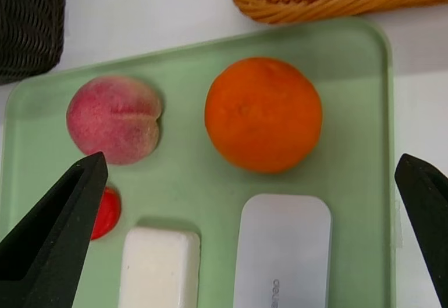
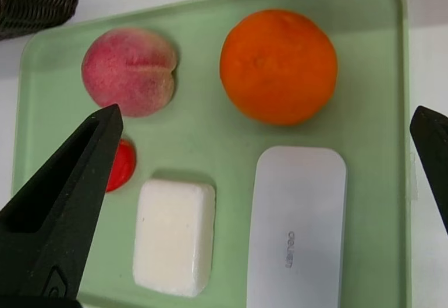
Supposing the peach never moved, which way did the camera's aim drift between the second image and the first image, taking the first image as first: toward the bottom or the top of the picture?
The bottom.

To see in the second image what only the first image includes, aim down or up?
Up.

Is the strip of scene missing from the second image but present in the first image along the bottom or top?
Top.

